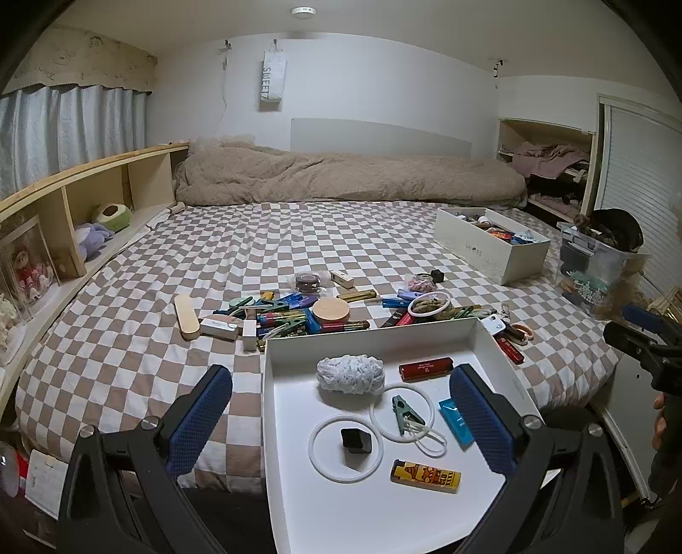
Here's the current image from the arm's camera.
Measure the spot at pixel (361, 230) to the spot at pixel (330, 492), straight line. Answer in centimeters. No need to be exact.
approx. 77 centimeters
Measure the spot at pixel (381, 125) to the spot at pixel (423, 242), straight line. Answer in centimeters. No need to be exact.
approx. 93 centimeters
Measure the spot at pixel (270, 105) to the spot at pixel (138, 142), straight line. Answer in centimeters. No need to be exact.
approx. 79 centimeters
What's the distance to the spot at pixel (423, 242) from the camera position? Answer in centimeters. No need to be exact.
approx. 81 centimeters
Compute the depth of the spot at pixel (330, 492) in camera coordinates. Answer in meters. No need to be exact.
approx. 0.21 meters
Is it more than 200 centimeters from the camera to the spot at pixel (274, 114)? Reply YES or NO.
NO
